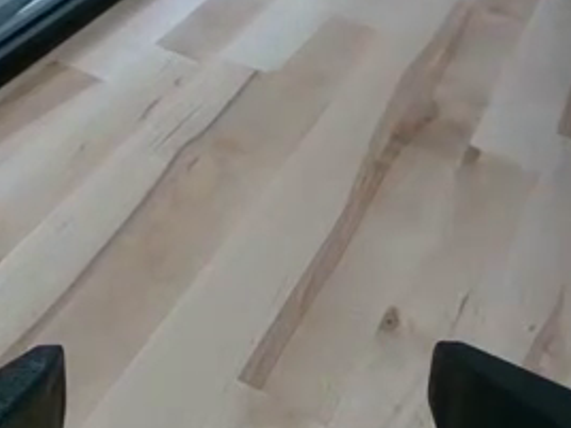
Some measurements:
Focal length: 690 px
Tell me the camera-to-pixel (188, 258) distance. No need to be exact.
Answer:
Looks like 0.35 metres.
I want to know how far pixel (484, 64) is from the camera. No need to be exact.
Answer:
0.52 metres.
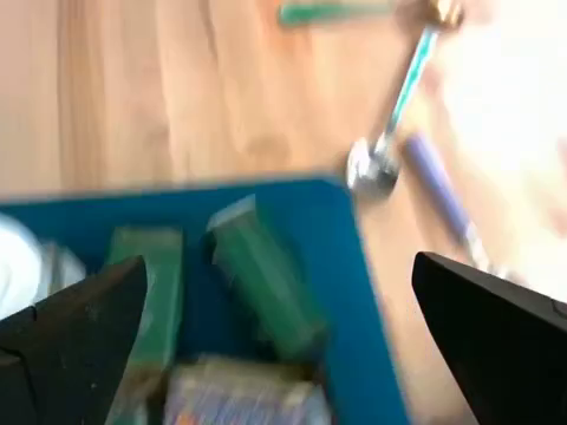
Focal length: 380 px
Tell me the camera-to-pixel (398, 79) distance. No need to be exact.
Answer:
Looks like 0.35 metres.
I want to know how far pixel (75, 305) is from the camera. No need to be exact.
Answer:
0.07 metres.
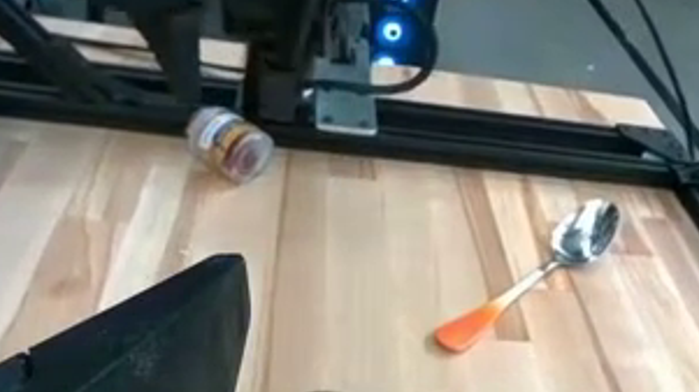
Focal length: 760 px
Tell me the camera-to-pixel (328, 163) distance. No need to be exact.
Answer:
Looks like 0.63 metres.
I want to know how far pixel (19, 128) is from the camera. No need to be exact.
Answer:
0.61 metres.
